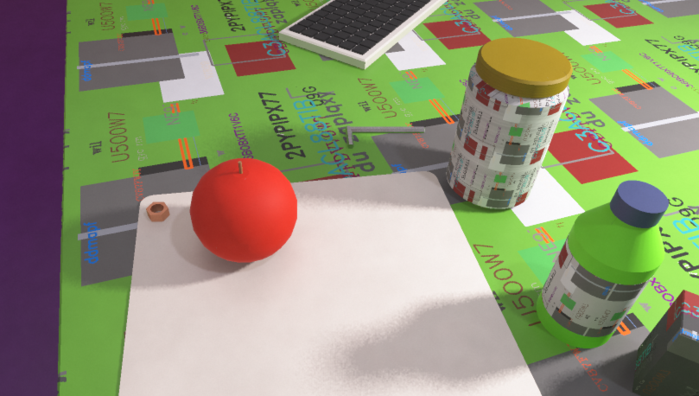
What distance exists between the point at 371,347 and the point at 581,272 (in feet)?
0.499

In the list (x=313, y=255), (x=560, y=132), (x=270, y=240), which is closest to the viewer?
(x=270, y=240)

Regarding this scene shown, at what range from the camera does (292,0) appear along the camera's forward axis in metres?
0.814

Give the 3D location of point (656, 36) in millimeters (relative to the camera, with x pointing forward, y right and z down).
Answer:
(795, 450, -236)

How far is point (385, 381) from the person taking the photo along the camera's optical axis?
36.7 cm

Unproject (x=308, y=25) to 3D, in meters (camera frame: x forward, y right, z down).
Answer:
(0.718, -0.055, -0.228)

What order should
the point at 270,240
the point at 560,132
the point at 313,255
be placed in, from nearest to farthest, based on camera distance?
the point at 270,240 → the point at 313,255 → the point at 560,132

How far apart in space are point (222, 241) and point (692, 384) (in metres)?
0.326

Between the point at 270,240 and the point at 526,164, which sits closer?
the point at 270,240

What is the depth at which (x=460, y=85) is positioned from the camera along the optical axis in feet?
2.171

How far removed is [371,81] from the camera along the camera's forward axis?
656 mm

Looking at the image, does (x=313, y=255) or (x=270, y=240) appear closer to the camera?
(x=270, y=240)

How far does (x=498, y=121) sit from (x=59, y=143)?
1.827 m

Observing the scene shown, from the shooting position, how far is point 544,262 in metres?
0.457

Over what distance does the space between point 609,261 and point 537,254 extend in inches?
4.84

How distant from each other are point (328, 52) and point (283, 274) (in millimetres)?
355

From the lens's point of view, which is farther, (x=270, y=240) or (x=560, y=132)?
(x=560, y=132)

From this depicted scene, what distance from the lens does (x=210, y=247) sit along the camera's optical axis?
404 millimetres

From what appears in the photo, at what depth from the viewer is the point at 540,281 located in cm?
44.2

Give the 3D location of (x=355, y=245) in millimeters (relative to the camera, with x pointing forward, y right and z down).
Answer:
(457, 5, 40)

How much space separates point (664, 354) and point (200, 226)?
0.321m

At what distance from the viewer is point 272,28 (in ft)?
2.441

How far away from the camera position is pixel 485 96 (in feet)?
1.417
